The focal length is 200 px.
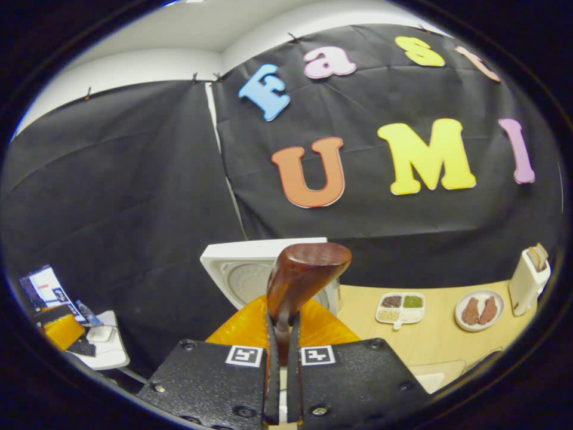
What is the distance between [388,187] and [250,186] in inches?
23.41

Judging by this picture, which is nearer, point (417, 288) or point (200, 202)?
point (417, 288)

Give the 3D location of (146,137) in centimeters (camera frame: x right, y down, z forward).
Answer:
(-84.3, -54.4, 83.5)

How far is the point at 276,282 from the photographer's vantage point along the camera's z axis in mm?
85

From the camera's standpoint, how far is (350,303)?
582mm

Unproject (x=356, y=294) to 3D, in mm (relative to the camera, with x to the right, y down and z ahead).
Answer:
(267, 334, 627)

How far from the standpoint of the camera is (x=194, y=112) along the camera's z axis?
855 millimetres

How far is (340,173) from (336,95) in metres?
0.380

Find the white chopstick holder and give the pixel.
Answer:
(528,280)

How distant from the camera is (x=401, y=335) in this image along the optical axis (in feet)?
1.168

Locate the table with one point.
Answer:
(431, 338)

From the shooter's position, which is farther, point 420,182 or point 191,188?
point 191,188

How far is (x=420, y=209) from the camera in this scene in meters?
0.589

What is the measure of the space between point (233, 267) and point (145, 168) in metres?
1.012

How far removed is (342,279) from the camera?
80.5 cm

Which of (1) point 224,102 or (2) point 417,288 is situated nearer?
(2) point 417,288

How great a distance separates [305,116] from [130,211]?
1.023 metres

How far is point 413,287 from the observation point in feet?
2.106

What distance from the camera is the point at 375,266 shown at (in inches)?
28.26
